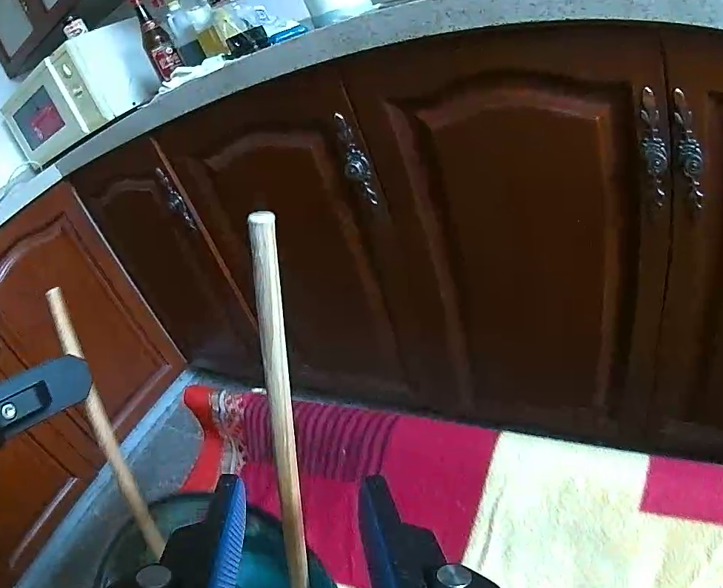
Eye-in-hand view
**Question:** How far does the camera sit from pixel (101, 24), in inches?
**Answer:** About 47.3 in from the camera.

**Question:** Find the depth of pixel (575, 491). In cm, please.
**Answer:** I'd estimate 21.8 cm.

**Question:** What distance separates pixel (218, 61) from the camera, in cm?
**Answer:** Close to 77.9 cm.

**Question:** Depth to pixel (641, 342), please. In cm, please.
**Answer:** It's roughly 59.6 cm from the lens.

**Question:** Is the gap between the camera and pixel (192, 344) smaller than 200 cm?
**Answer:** yep

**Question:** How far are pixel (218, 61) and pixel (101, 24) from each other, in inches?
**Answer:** I'd say 35.0 in.

